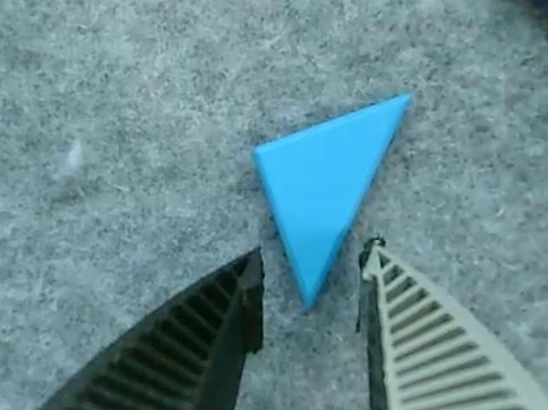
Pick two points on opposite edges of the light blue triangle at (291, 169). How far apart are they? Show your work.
Actual span ≈ 2.4 cm
Edges: (254, 152), (360, 201)
Apparent span = √((360 - 254)² + (201 - 152)²) = 117 px
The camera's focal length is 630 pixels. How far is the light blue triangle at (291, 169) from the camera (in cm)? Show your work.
Depth = focal length · actual span / apparent span = 630 · 2.4 / 117 = 12.9 cm
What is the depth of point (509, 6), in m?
0.133
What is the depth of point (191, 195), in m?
0.139
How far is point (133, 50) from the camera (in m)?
0.144
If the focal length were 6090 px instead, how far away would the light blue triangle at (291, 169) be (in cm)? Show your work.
Depth = focal length · actual span / apparent span = 6090 · 2.4 / 117 = 124.9 cm
